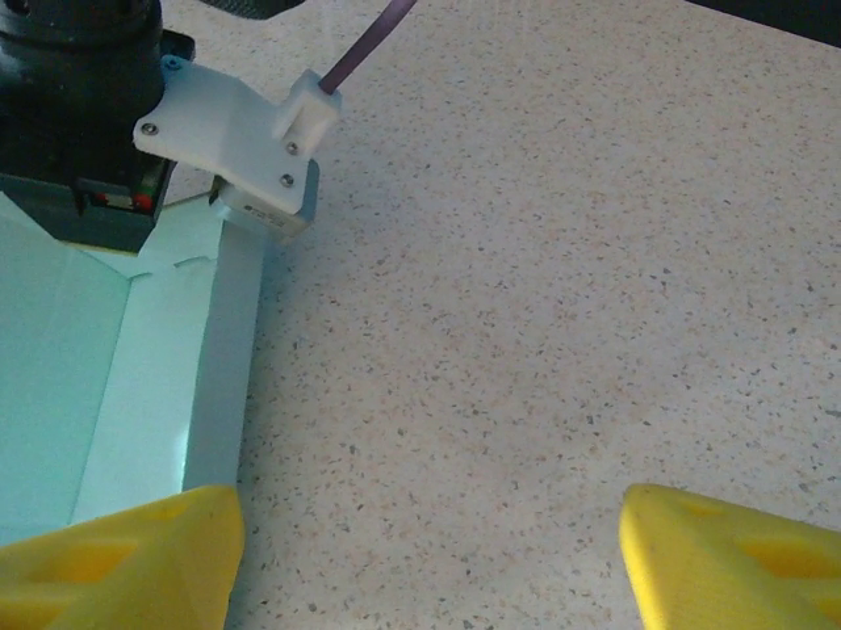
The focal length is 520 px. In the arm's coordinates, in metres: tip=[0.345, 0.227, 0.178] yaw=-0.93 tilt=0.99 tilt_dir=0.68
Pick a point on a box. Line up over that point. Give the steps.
Box: at (126, 348)
Going straight down, the gripper lands at: (452, 576)
Gap right in the image ≈ -0.187 m
Gap up in the image ≈ 0.121 m
Image right, in the arm's axes = (cos(yaw), sin(yaw)) = (cos(-0.93), sin(-0.93)) = (0.598, -0.802)
Image up, in the arm's axes = (-sin(yaw), cos(yaw)) = (0.802, 0.598)
Move = gap right × image right + gap up × image up = -0.187 × (0.598, -0.802) + 0.121 × (0.802, 0.598) = (-0.015, 0.222) m
Target = tip + move = (0.345, 0.227) + (-0.015, 0.222) = (0.330, 0.449) m
Length of the move = √((-0.015)² + 0.222²) = 0.223 m
Lined up already (within 0.02 m)? 0.223 ≥ 0.02, so no
